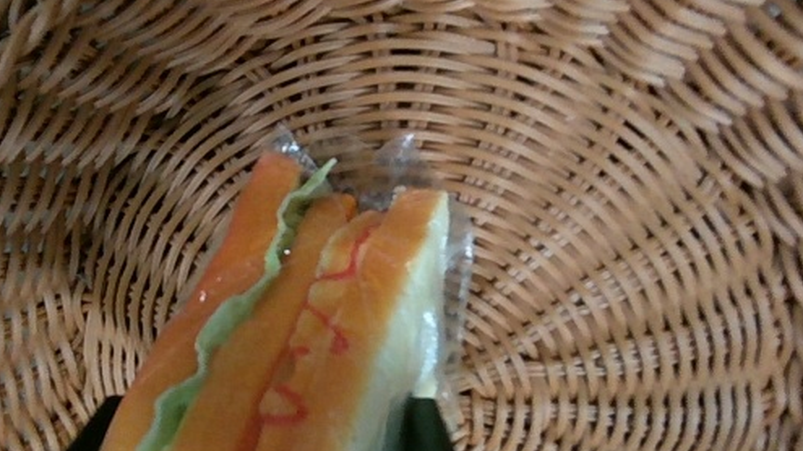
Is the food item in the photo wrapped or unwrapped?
Wrapped
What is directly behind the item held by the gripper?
A woven wicker basket is behind it.
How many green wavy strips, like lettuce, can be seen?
There is one green wavy strip.
From the tips of the fingers, how far is it to the sandwich at column 286, row 390 in cm? No need to be exact. Number only.
5
